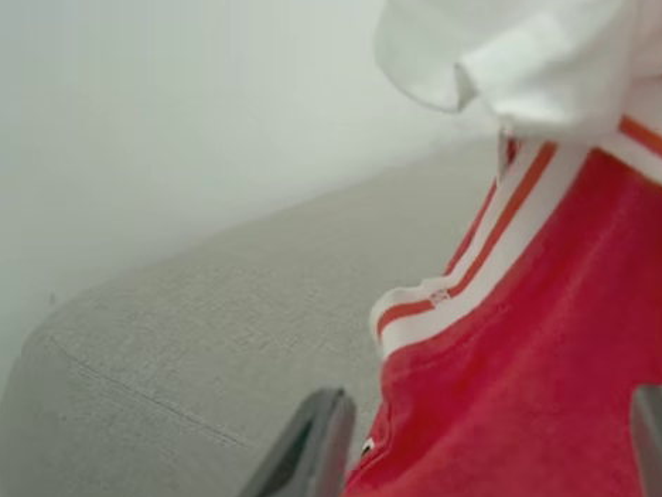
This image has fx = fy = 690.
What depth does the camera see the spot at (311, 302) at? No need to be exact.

54 cm

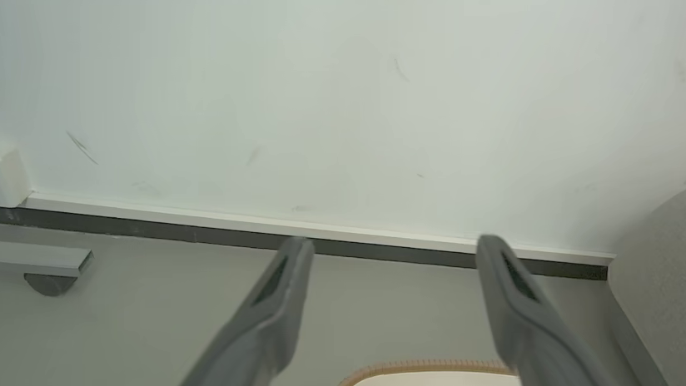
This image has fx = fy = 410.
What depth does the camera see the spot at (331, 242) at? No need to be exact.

78 cm

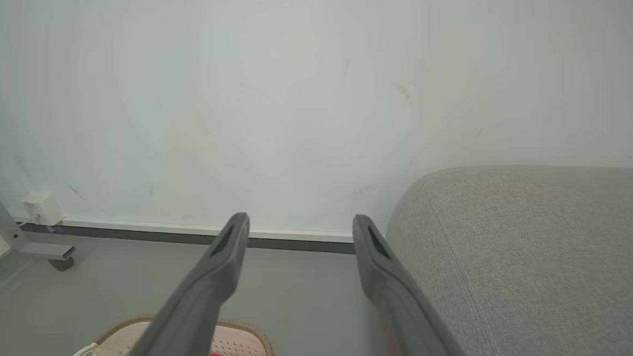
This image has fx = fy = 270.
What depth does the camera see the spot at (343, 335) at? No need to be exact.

53 cm

